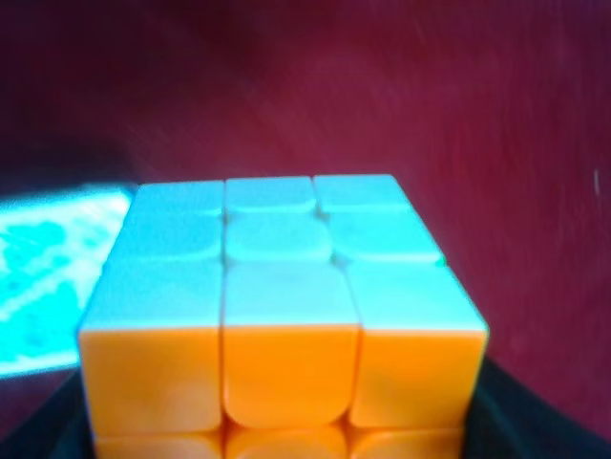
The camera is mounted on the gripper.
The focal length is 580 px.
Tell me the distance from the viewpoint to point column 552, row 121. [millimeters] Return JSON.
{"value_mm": 285}
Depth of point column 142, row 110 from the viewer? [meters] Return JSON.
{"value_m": 0.252}
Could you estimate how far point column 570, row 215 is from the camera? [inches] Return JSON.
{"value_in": 11.6}
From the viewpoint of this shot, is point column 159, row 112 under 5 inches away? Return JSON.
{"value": false}
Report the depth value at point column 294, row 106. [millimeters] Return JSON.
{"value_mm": 263}
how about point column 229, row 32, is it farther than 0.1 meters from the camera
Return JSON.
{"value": true}
